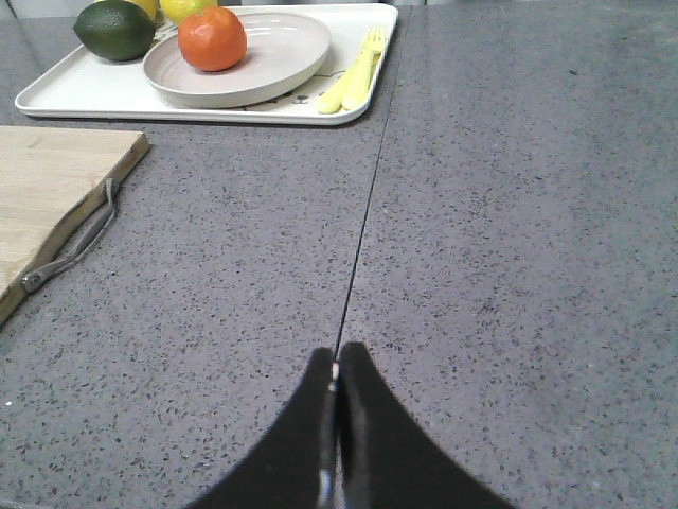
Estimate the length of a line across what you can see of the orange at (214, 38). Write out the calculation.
Real size ≈ 6.9 cm
Edges: (182, 55), (242, 25)
Size in the image = √((242 - 182)² + (55 - 25)²) = 67 px
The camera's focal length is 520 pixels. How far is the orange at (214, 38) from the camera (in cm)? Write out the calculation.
Depth = focal length × real size / size in the image = 520 × 6.9 / 67 = 53.6 cm
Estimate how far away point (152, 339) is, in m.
0.318
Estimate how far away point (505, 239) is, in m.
0.351
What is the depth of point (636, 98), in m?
0.462
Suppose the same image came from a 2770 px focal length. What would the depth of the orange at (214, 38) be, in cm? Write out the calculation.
Depth = focal length × real size / size in the image = 2770 × 6.9 / 67 = 285.3 cm
